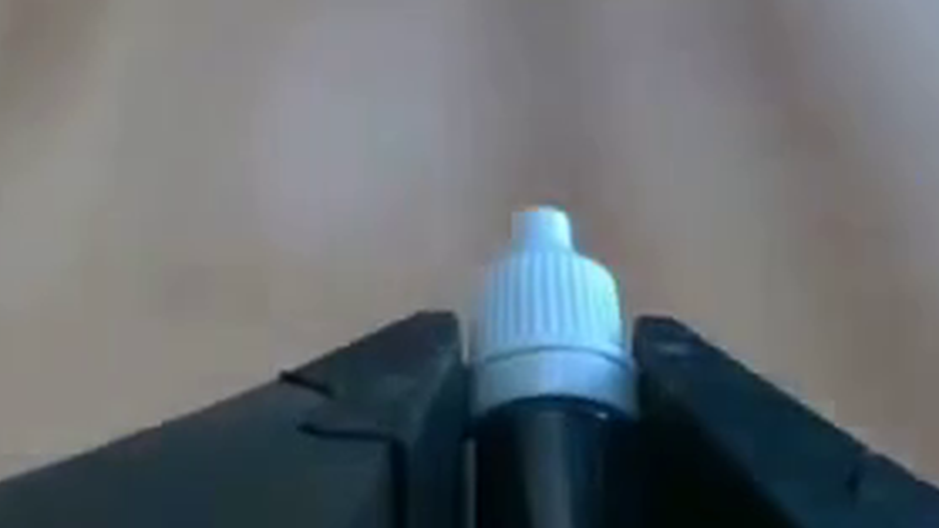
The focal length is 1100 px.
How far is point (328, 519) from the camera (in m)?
0.057
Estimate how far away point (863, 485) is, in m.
0.070
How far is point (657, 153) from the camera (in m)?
0.206
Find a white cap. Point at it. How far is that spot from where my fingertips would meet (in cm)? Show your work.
Where the fingertips would meet: at (561, 364), depth ≈ 10.9 cm
White cap: at (546, 327), depth ≈ 9.6 cm
Forward = object depth - fingertip depth = 9.6 - 10.9 = -1.3 cm
Right of the fingertips ≈ -0.3 cm
Down from the fingertips ≈ -0.5 cm
Distance = √(forward² + right² + down²) = √((-1.3)² + (-0.3)² + (-0.5)²) = 1.4 cm
